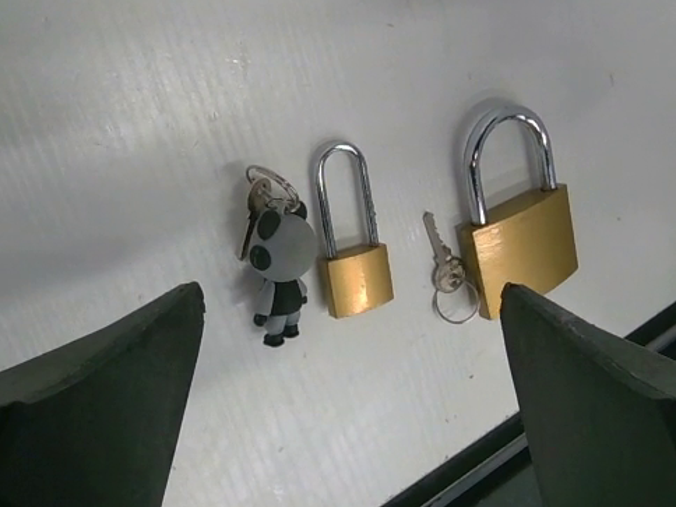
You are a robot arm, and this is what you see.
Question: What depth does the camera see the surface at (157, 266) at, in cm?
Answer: 20.3 cm.

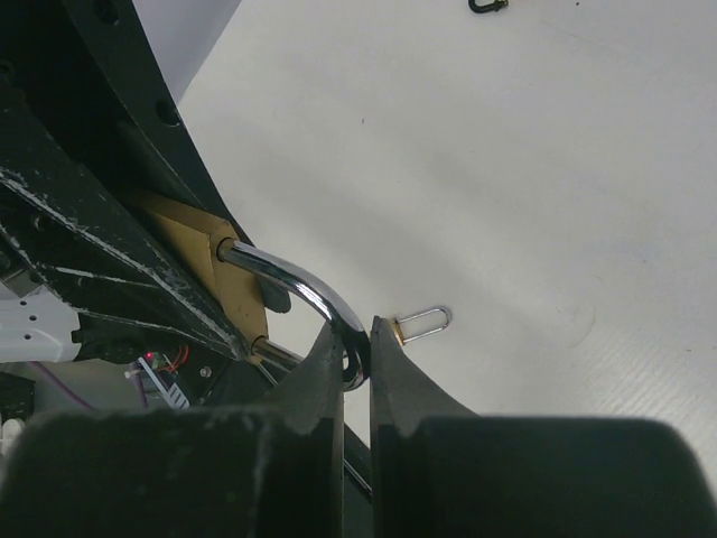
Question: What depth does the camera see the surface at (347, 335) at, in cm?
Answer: 12.8 cm.

